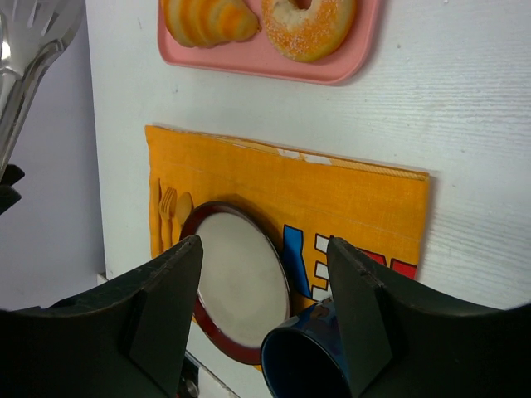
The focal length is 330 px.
<question>What's the fingertip-to-target distance if the target is the pink tray at [253, 57], in centimetres? Digits only.</question>
<answer>25.6</answer>
<question>Along the approach direction, how far must the gripper still advance to reach the croissant at [196, 22], in centimetres? Digits only.</question>
<answer>27.6</answer>
<question>Determine whether the blue mug at [303, 358] is within 30 cm of the end-effector fingertips. True or false?</question>
<answer>True</answer>
<question>How far sideways must you move the gripper to be aligned with the croissant at [196, 22], in centimetres? Digits only. Use signs: + is left.</question>
<answer>7.1</answer>
